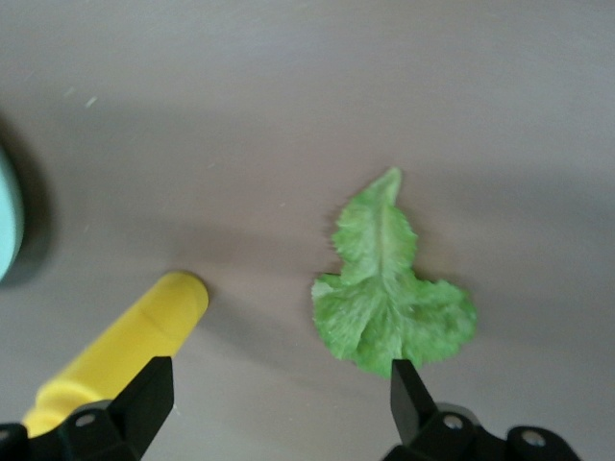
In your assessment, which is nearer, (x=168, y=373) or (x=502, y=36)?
(x=168, y=373)

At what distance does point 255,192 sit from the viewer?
28.2 centimetres

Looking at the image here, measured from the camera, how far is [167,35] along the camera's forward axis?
0.824 ft

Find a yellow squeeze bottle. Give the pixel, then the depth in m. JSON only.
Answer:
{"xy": [126, 351], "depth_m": 0.221}

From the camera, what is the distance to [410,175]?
26.0 centimetres

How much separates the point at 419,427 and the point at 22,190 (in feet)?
1.176

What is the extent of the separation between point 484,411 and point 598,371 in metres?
0.094

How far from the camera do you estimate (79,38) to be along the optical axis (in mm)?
262

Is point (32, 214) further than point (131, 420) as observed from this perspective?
Yes

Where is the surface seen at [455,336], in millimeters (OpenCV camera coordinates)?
(113, 81, 286)

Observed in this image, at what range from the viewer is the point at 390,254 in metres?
0.262

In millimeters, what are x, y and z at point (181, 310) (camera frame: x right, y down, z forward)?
(-96, 59, 276)

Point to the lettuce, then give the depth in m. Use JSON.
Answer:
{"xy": [389, 288], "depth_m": 0.275}

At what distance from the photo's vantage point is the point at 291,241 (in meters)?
0.293

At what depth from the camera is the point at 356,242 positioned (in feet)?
0.898

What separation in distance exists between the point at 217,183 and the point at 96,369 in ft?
0.482

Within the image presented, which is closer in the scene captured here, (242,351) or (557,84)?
(557,84)

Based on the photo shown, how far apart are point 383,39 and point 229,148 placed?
0.128 meters

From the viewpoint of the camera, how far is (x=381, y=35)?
23.2 cm
